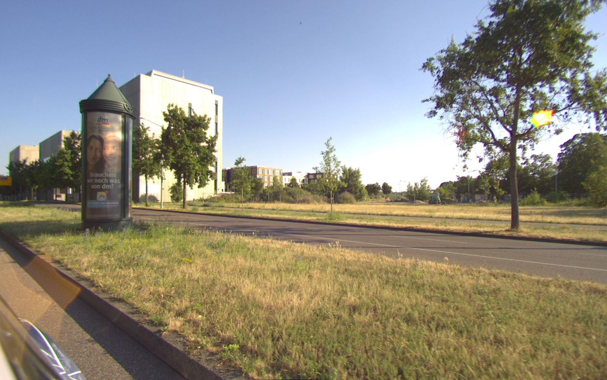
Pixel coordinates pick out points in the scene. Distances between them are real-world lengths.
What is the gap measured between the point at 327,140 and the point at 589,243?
45.3 feet

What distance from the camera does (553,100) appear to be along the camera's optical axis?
13.4 m

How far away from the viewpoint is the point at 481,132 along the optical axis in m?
18.4

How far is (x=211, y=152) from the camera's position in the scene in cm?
3503

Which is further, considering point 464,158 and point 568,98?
point 464,158

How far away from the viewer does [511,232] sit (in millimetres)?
13495

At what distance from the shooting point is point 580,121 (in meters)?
13.5

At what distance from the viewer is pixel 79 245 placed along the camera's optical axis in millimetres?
7577

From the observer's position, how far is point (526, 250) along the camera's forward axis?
936 centimetres

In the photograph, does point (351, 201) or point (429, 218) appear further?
point (351, 201)

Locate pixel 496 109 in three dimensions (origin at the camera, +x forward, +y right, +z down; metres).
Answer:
(14.68, 9.20, -3.60)

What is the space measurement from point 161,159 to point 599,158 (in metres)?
83.9

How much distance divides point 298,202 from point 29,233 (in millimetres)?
51720

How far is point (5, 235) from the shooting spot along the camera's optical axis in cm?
1073

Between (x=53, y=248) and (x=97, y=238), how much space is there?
119cm

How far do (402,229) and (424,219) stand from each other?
21.8 feet

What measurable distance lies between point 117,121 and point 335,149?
1349cm

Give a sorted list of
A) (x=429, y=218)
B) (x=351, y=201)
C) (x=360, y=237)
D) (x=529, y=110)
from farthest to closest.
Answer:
(x=351, y=201) > (x=429, y=218) > (x=529, y=110) > (x=360, y=237)

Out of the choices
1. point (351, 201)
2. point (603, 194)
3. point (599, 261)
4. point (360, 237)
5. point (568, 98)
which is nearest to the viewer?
point (599, 261)

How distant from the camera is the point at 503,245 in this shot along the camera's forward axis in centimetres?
1054

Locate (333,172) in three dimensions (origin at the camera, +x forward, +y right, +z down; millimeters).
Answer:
(20748, 2278, -1046)

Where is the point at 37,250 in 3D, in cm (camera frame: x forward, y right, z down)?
(748, -619, 143)

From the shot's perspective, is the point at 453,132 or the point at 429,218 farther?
the point at 429,218
